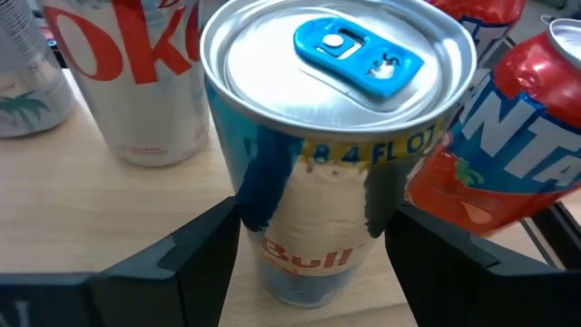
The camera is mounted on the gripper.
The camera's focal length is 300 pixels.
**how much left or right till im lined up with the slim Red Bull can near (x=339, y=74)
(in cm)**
0.1cm right.

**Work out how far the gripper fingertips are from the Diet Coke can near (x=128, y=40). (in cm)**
Close to 9.7cm.

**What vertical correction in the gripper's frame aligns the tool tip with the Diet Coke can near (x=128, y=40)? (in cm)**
You'd move 6.0cm up.

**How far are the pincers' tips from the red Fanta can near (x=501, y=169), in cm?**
Around 9.0cm to the red Fanta can near (x=501, y=169).

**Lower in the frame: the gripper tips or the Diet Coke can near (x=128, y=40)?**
The gripper tips are lower in the frame.

